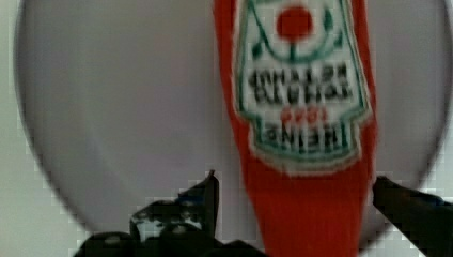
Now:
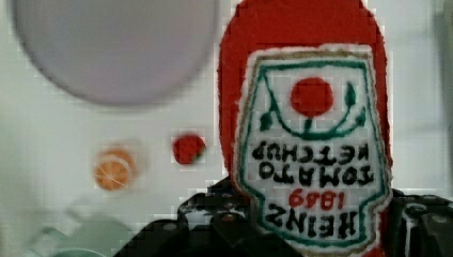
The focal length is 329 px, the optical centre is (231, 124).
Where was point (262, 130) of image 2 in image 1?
moved
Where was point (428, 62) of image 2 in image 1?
out of view
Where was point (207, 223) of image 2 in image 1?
on the gripper
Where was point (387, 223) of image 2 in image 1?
on the gripper
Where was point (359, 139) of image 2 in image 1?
moved
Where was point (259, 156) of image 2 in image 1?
moved
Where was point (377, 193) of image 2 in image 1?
on the gripper
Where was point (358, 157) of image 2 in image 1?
moved
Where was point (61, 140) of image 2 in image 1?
out of view
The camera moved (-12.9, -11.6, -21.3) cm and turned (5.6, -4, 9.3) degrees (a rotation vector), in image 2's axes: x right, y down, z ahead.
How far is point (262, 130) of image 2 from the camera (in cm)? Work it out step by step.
Match in image 1: it moved, so can't triangulate
Depth by eye ≈ 12.8 cm
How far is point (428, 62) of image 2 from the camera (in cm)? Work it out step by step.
Match in image 1: out of view, so can't triangulate
Depth by eye ≈ 37.3 cm
